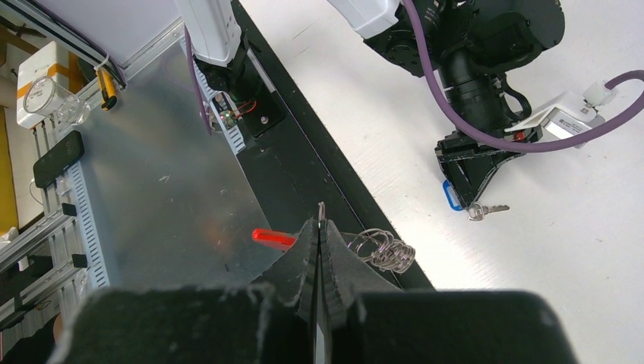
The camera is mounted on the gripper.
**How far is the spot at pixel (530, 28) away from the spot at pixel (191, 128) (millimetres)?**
Looks like 574 mm.

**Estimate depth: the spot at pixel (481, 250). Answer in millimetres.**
It's roughly 428 mm from the lens.

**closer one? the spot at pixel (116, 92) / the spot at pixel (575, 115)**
Going with the spot at pixel (575, 115).

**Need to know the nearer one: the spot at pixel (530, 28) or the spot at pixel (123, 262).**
Closer: the spot at pixel (530, 28)

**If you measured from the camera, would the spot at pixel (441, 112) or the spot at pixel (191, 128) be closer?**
The nearer one is the spot at pixel (441, 112).

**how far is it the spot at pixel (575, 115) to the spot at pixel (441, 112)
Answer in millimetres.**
I get 203 mm.

